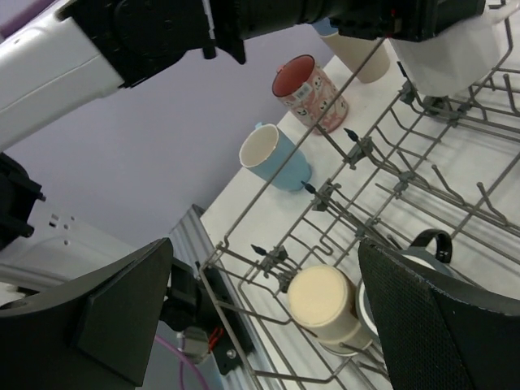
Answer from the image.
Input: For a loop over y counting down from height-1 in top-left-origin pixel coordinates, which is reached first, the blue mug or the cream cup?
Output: the cream cup
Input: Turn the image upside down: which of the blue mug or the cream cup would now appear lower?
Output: the blue mug
